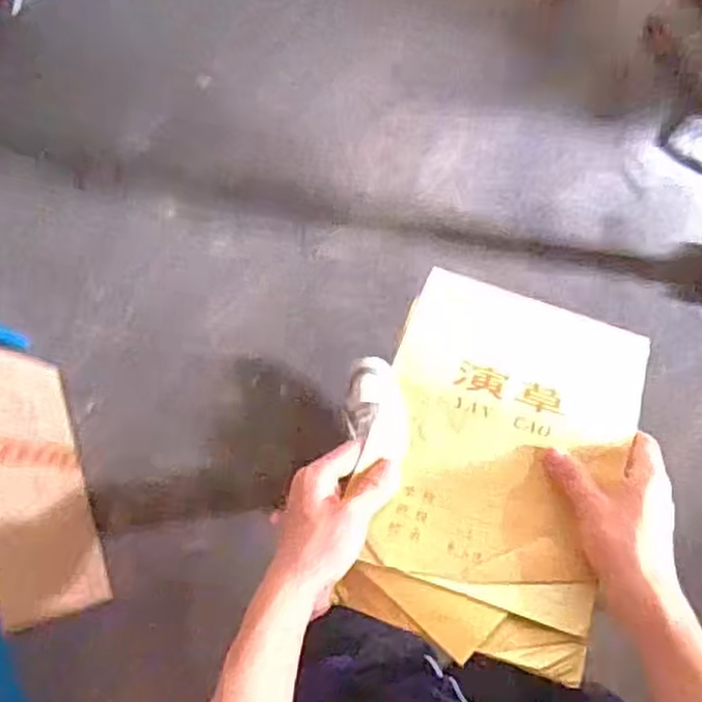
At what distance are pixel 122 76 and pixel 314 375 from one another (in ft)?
2.079

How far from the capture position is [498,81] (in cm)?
144.2

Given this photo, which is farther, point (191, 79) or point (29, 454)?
point (191, 79)

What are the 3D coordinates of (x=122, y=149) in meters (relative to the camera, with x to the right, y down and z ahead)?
(-0.415, -0.365, 1.422)

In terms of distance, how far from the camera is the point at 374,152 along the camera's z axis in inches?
55.62

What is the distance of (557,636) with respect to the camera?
18.94 inches

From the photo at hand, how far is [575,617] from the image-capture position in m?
0.485

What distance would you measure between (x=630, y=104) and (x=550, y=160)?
0.182 meters

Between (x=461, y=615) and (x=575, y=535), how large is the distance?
96mm

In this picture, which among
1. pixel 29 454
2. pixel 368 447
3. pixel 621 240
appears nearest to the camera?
pixel 368 447

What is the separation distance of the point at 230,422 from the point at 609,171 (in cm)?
83.8

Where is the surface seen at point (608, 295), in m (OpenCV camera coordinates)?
(0.474, -0.101, 1.391)

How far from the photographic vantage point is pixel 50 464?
1261 millimetres

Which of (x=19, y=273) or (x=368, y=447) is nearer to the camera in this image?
(x=368, y=447)

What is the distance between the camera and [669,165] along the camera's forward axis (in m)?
1.364

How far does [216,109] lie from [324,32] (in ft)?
0.891

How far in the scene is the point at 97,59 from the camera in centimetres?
139.8

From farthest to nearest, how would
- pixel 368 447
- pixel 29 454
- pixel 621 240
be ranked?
1. pixel 621 240
2. pixel 29 454
3. pixel 368 447

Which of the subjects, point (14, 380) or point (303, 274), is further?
point (303, 274)

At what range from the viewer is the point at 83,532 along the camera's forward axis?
1327 mm

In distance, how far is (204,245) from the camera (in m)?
1.435

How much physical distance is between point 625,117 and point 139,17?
2.912 feet

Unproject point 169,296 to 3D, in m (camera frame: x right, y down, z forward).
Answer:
(-0.337, -0.100, 1.442)
